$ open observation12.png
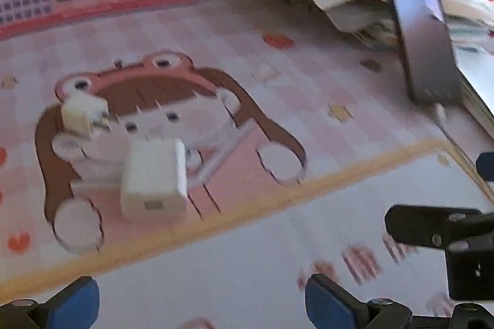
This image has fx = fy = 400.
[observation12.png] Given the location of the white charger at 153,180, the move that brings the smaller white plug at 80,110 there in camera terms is 0.065 m to the right, 0.055 m down and 0.047 m back.
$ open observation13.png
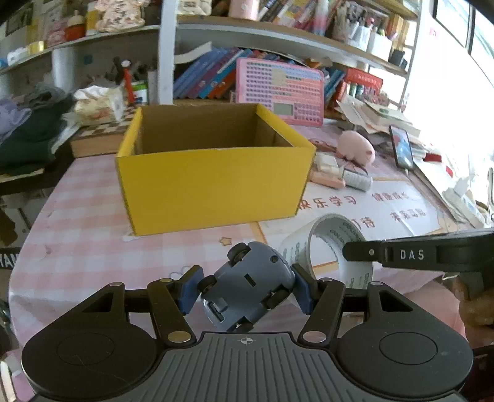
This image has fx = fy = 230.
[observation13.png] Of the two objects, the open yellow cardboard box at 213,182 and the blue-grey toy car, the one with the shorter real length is the blue-grey toy car.
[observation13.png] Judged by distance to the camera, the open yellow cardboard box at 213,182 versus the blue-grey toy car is farther.
